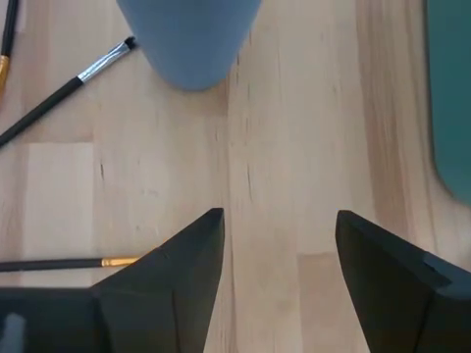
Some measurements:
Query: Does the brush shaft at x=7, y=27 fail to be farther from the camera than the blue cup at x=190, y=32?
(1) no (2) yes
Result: 1
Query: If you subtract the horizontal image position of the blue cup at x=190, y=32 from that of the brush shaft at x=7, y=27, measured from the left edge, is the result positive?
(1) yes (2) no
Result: 2
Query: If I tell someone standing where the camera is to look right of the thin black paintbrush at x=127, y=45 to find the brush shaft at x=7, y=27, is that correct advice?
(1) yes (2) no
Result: 2
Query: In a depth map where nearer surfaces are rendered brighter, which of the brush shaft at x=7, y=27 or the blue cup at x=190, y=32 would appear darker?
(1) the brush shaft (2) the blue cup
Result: 1
